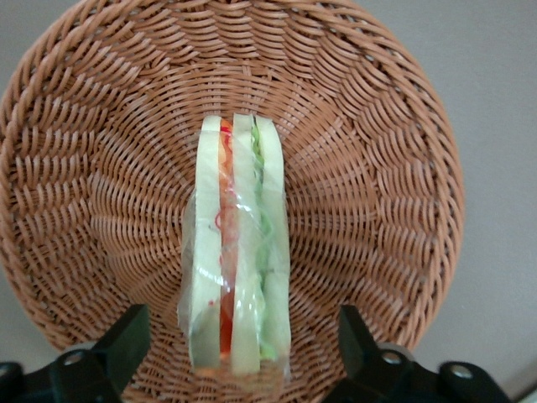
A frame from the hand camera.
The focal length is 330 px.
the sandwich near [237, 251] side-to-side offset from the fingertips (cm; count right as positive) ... -0.3
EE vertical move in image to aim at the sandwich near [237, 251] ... up
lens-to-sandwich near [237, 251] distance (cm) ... 15.0
